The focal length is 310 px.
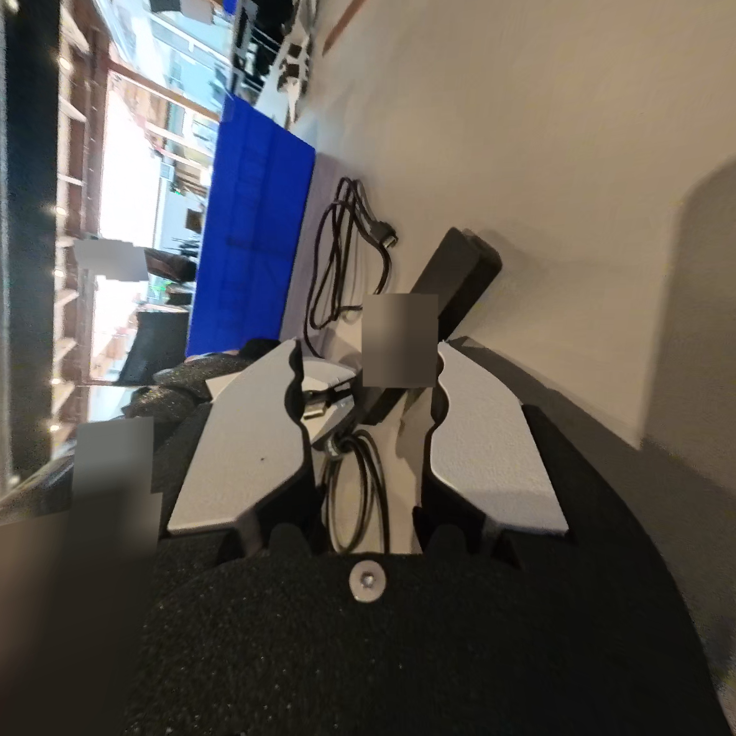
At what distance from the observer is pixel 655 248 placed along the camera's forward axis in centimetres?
8.3

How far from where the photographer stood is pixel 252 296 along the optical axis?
37.1 cm

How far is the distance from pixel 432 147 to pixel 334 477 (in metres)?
0.218

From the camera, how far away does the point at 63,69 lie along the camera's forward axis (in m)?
4.420

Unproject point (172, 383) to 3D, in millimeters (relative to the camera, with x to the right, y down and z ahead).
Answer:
(-121, 10, 192)

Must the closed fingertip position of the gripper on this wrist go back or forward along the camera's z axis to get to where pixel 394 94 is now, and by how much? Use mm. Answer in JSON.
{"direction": "forward", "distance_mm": 77}

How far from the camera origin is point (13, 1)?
3.101 metres

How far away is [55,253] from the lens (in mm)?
4021

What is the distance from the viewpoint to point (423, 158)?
0.181 meters

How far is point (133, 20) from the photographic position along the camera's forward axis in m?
4.592

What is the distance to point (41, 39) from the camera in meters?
3.260

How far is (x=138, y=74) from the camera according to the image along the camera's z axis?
4976 millimetres

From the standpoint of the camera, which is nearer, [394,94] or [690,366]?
[690,366]

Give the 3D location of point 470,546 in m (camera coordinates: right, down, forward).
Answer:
(0.022, 0.038, 0.067)

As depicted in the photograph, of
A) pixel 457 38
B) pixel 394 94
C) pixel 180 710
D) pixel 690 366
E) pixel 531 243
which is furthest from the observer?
pixel 394 94

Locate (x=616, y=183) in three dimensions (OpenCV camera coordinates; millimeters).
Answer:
(75, -56, 93)

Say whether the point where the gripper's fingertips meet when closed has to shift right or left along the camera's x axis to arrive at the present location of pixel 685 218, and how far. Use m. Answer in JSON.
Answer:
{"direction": "right", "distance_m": 0.081}

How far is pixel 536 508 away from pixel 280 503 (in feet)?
0.174

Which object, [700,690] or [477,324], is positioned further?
[477,324]

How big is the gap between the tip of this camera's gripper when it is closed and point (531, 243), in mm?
76

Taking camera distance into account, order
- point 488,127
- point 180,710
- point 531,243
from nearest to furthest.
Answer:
point 180,710 → point 531,243 → point 488,127

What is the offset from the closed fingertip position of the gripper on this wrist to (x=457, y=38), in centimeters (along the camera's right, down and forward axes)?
(4.8, -16.8, 2.4)

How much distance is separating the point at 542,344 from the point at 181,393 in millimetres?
197

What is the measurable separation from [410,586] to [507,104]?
0.177 meters

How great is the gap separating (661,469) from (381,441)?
123 mm

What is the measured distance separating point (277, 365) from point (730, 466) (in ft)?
0.390

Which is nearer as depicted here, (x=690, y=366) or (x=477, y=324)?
(x=690, y=366)
